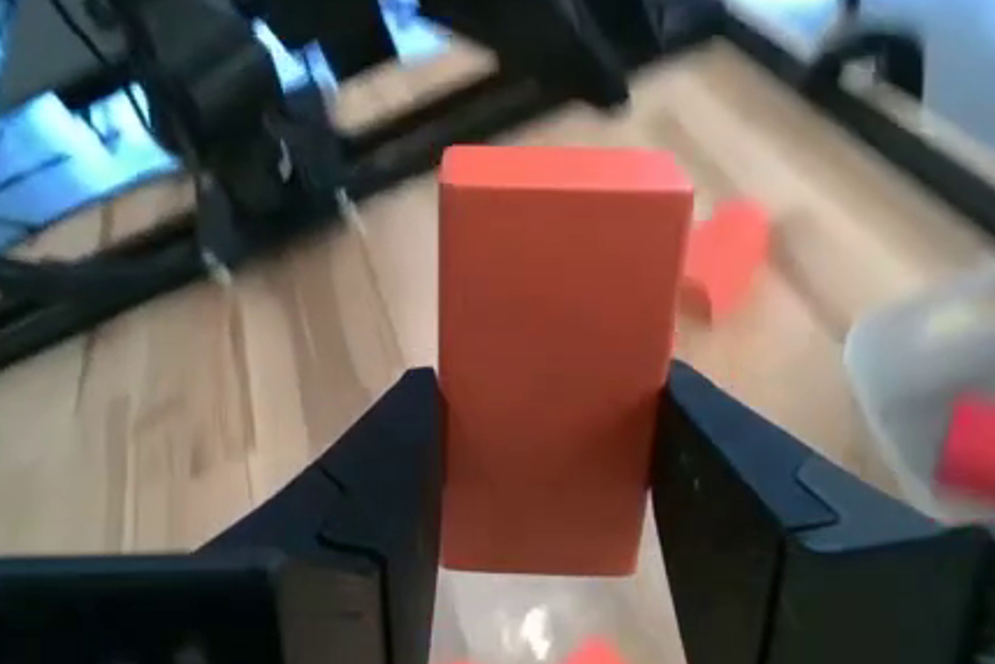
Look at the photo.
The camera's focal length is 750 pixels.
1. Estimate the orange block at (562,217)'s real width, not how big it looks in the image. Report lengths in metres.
0.028 metres.
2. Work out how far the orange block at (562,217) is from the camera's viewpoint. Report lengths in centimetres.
8.7 centimetres.
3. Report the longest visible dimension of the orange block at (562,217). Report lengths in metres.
0.058 metres.
